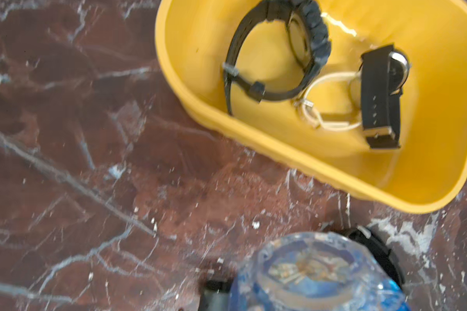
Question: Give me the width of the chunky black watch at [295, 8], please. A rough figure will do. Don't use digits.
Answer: Eighty millimetres

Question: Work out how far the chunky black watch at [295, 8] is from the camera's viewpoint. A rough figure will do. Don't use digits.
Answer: One hundred ninety-eight millimetres

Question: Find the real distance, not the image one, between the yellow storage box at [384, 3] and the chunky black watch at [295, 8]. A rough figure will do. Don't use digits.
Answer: Eighty-six millimetres

